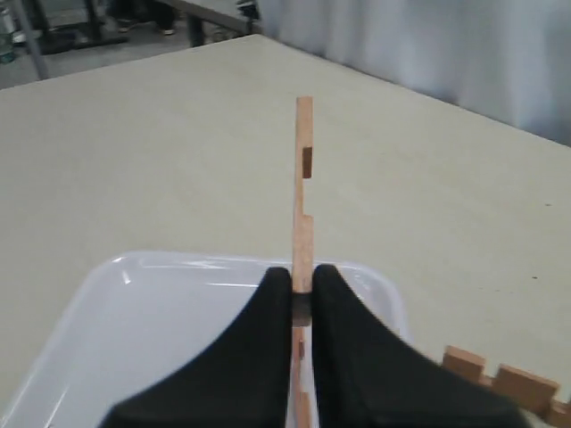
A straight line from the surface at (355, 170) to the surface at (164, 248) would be 18.5 centimeters long.
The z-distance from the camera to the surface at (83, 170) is 40.1 centimeters.
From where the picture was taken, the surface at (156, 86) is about 57.3 centimeters away.
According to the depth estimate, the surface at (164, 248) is 31.4 centimeters from the camera.
